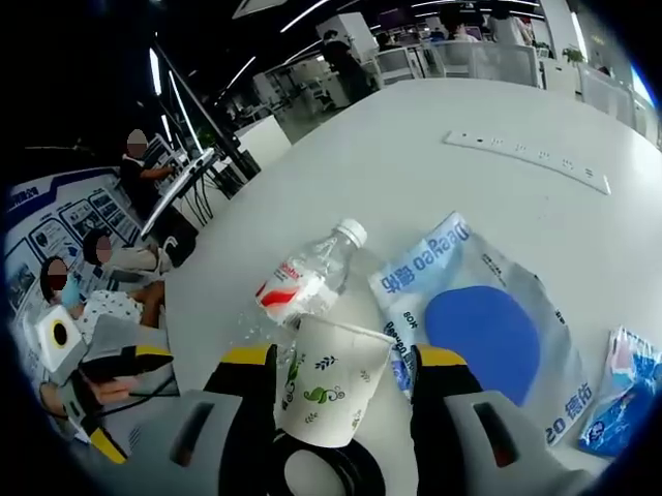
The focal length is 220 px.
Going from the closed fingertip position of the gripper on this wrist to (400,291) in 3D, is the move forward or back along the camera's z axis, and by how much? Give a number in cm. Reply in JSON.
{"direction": "forward", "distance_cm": 4.5}

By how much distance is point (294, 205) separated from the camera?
35.2 centimetres

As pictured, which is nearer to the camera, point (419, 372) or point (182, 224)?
point (419, 372)

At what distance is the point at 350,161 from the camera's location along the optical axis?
1.215ft

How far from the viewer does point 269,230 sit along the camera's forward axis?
1.102 feet

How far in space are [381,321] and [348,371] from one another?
0.073 m

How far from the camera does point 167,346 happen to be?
27.8cm

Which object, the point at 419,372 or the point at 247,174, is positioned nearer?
the point at 419,372

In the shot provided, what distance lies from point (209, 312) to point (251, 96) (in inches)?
207.38

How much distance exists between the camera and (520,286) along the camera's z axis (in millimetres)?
124

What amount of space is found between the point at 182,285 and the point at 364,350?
0.438 meters

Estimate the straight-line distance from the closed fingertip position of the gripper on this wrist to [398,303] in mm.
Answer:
54

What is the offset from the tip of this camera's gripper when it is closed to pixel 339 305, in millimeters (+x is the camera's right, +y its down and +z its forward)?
(-13, -5, 74)

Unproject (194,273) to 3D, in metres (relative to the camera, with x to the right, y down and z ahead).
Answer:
(-0.301, 0.045, 0.374)

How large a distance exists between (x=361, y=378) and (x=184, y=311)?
363 millimetres

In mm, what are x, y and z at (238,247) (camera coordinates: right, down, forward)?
(-179, -7, 349)

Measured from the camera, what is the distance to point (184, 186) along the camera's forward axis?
1.312ft

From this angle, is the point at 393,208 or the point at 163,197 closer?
the point at 393,208

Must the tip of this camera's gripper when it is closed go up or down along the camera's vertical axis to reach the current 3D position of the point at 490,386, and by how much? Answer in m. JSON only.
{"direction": "down", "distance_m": 0.035}

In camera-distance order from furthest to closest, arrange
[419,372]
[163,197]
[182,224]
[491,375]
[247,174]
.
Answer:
[182,224]
[247,174]
[163,197]
[491,375]
[419,372]

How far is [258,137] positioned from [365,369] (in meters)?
1.954

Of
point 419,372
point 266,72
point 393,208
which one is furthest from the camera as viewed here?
point 266,72

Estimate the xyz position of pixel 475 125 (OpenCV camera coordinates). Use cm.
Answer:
(25.1, -23.7, 30.0)

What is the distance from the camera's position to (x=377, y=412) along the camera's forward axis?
128mm

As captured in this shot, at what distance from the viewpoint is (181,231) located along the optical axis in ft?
4.535

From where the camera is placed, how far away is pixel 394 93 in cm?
60.3

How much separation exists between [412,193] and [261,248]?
228mm
